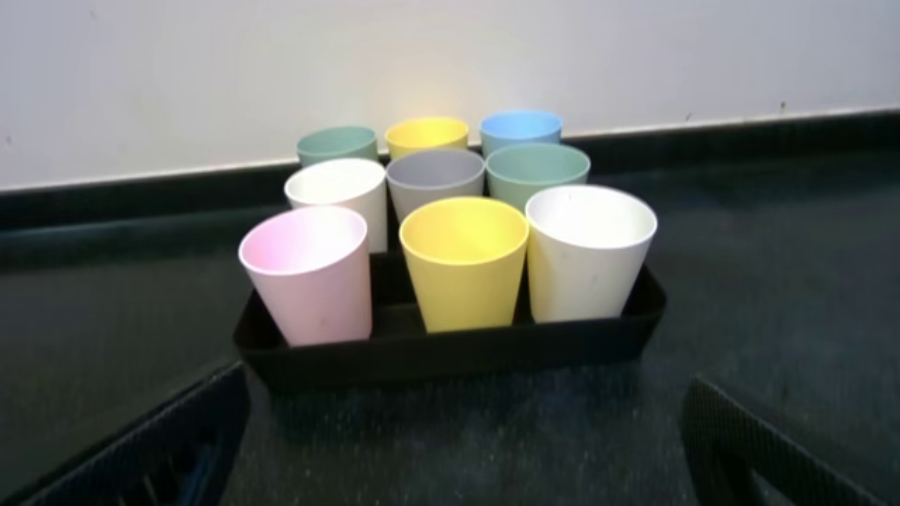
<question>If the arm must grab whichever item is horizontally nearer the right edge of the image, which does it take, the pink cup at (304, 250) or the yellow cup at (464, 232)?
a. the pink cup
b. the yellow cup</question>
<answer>b.</answer>
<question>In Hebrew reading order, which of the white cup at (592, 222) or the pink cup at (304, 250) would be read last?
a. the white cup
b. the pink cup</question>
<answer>b.</answer>
